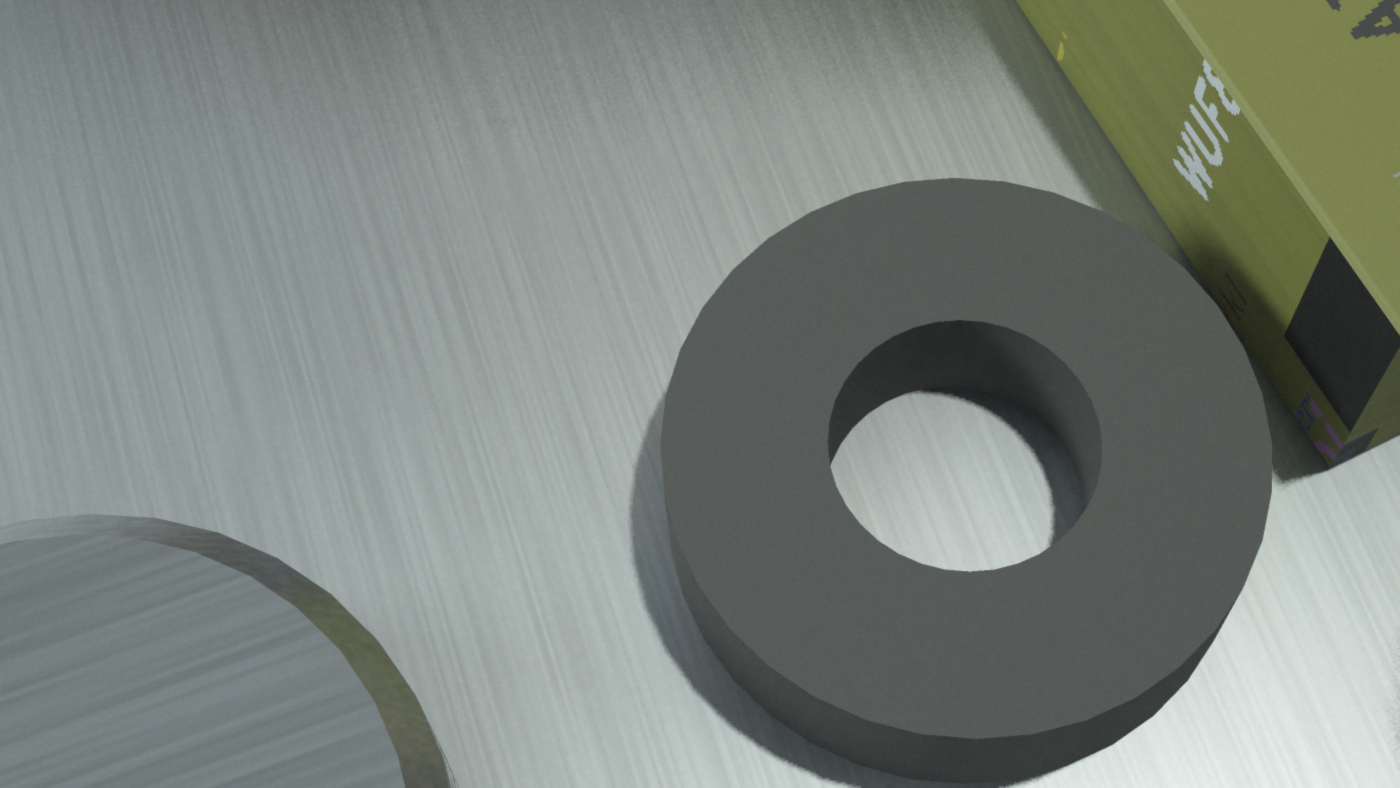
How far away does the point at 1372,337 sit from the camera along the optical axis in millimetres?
255

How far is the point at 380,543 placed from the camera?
0.28 m

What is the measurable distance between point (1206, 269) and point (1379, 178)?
3.7 cm

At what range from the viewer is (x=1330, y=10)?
26.6 centimetres

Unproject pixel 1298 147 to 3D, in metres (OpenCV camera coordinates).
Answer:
(0.068, -0.028, 0.258)

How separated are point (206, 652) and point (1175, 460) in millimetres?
112

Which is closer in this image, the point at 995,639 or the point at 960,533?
the point at 995,639

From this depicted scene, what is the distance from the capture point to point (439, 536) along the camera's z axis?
28.2cm

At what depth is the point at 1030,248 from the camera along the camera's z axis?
275mm

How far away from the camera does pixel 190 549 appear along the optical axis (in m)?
0.24

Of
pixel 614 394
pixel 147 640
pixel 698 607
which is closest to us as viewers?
pixel 147 640

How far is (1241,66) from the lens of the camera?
10.35 inches

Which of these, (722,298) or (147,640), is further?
(722,298)

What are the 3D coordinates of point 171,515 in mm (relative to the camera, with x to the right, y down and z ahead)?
(-66, 15, 284)

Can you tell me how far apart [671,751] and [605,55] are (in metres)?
0.10

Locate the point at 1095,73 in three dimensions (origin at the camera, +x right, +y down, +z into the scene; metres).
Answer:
(0.052, -0.042, 0.297)

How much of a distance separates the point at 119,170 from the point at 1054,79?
0.417 ft

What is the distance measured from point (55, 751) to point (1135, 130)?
0.503 feet

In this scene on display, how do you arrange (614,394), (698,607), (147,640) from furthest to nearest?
(614,394) > (698,607) > (147,640)

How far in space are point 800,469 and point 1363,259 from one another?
68mm

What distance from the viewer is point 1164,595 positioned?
10.07 inches

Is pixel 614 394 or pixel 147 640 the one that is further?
pixel 614 394

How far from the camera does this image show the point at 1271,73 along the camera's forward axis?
262 millimetres
